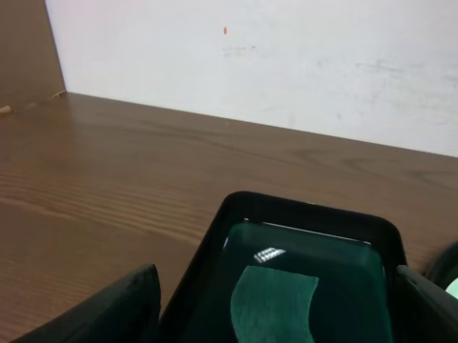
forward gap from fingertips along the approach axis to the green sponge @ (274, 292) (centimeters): 12.2
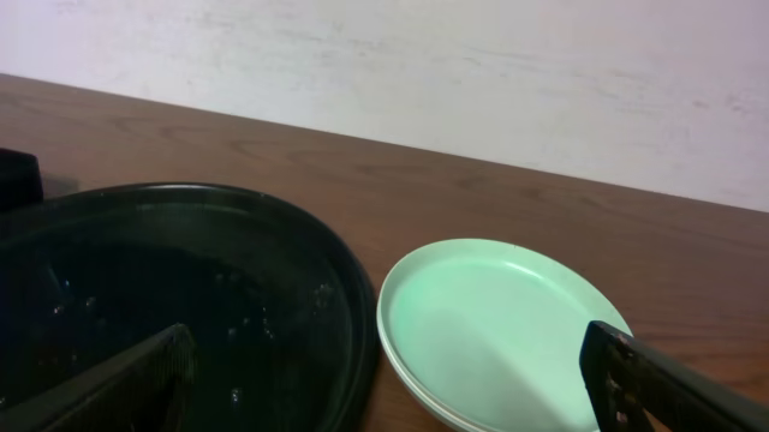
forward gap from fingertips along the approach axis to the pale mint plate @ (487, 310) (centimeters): 18.9
